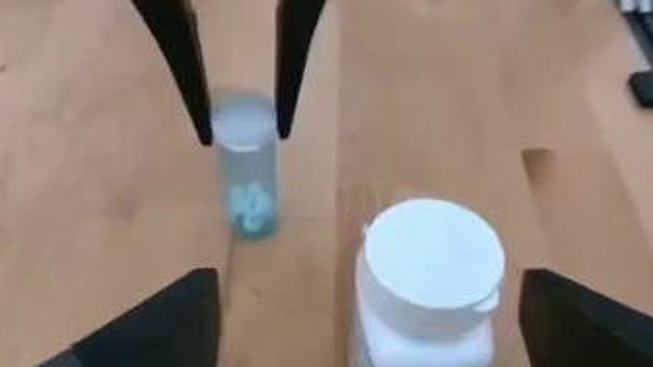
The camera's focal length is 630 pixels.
I need the width of the tiny pale blue medicine bottle at (x=247, y=140).
a) 2.2 centimeters
b) 3.8 centimeters
c) 10.7 centimeters
d) 6.4 centimeters
a)
Need to know the nearer one: the tiny pale blue medicine bottle at (x=247, y=140) or the white bottle at (x=428, y=276).
a) the white bottle
b) the tiny pale blue medicine bottle
a)
